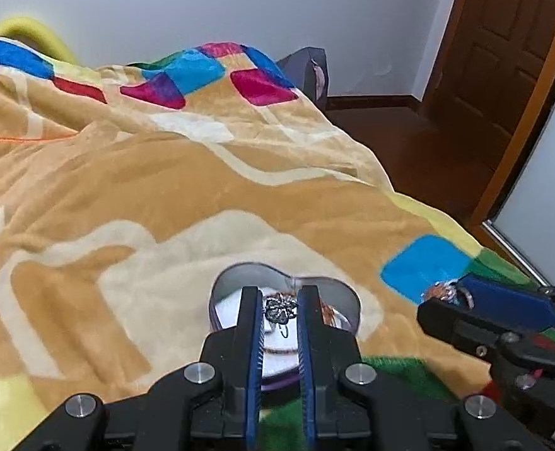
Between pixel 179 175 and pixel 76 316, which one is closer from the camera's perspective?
pixel 76 316

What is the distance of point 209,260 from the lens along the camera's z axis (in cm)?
31.0

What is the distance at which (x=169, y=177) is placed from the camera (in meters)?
0.344

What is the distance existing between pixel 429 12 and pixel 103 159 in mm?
2125

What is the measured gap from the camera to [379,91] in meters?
2.078

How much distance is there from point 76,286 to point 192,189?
13.8 cm

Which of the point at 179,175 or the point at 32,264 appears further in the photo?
the point at 179,175

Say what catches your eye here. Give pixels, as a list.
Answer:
- small flower-shaped charm [280, 310]

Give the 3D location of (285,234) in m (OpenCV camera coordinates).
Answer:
(0.007, 0.008, 0.343)

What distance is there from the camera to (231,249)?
32.2cm

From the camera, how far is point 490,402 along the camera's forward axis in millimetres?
68

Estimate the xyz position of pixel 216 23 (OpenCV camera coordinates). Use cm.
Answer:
(-24.7, -79.6, 137.8)

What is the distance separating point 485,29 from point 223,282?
203.2 cm

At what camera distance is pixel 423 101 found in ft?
7.026

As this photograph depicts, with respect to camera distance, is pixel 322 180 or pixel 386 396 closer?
pixel 386 396

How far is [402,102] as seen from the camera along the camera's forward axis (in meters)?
2.192

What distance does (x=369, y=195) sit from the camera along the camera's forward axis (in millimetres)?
409

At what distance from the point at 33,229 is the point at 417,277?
0.333m
